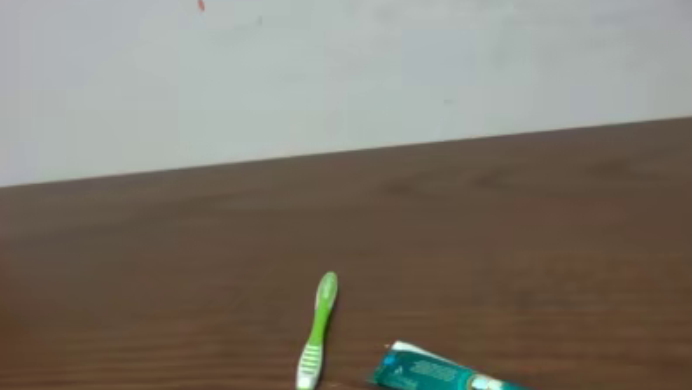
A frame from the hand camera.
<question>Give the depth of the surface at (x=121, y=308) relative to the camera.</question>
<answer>431 mm</answer>
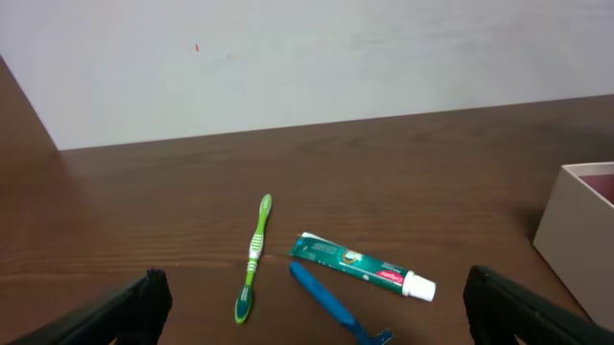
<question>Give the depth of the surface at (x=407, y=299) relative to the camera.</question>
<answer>268 mm</answer>
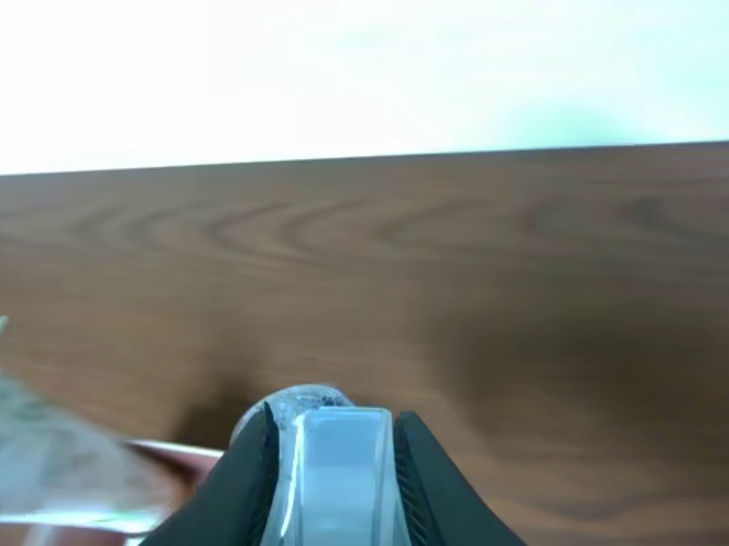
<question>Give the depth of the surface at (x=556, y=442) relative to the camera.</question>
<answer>353 mm</answer>
